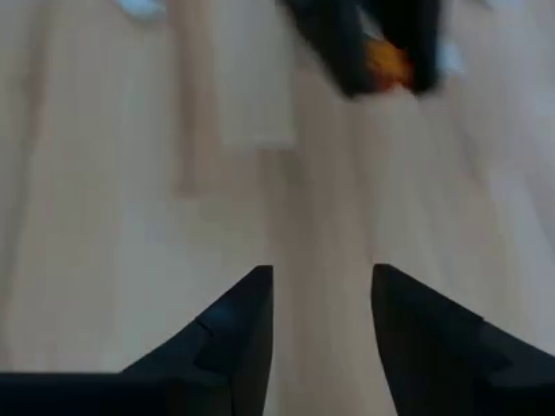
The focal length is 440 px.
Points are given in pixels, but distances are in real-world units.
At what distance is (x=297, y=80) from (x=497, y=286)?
0.148 m

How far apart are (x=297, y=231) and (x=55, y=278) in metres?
0.110

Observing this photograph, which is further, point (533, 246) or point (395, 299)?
point (533, 246)

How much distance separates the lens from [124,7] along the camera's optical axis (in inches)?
10.31

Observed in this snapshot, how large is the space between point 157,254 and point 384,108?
0.472ft

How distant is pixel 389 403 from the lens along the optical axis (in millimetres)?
181

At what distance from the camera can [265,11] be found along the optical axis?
0.880 feet

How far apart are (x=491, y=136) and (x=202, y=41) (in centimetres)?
17.2

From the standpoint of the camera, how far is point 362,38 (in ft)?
0.463

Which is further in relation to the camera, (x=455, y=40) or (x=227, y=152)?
(x=455, y=40)

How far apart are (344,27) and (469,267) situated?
0.427 ft

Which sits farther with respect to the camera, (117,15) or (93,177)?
(117,15)

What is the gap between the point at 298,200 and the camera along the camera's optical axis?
0.713 feet

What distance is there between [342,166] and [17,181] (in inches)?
6.28

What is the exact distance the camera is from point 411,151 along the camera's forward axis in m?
0.234

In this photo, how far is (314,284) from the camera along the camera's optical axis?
0.657 ft

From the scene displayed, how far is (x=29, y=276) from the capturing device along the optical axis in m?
0.193

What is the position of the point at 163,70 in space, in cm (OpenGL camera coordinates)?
(-6.3, 7.7, -24.5)

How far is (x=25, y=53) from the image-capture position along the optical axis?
0.800 feet

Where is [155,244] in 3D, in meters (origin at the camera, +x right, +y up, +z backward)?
(-0.056, -0.017, -0.203)

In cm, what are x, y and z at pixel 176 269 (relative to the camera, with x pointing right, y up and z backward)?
(-4.5, -2.8, -19.9)

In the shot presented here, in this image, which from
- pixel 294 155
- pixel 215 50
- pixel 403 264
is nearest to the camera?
pixel 403 264

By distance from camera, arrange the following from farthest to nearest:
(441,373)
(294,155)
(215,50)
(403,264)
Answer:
(215,50)
(294,155)
(403,264)
(441,373)
